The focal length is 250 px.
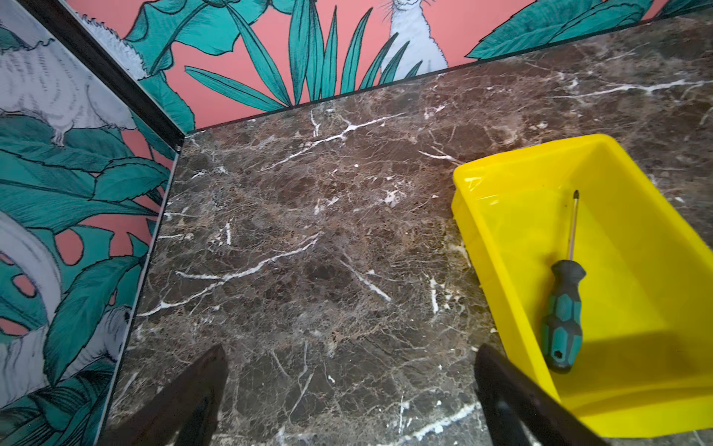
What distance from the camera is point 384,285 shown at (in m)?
0.324

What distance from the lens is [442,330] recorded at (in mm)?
291

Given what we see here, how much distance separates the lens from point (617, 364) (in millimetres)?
249

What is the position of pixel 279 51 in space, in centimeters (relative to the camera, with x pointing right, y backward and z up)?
(-12.9, -45.4, 28.2)

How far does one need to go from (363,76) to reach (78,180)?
50.2 cm

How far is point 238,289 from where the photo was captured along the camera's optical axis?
0.355 m

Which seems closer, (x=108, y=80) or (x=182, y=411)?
(x=182, y=411)

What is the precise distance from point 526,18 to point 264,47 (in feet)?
1.569

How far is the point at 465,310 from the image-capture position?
29.6 centimetres

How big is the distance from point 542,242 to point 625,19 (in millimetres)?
504

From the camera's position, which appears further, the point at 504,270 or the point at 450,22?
the point at 450,22

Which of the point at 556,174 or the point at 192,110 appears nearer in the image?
the point at 556,174

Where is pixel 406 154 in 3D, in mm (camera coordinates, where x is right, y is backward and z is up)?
(92, -414, 97)

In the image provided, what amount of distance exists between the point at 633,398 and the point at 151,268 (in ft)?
1.912

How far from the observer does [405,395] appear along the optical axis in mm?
269

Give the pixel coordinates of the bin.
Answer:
(501,247)

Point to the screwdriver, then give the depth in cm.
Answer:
(563, 305), 25.5 cm

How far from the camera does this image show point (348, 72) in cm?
49.9

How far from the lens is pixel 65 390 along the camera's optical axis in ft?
1.041
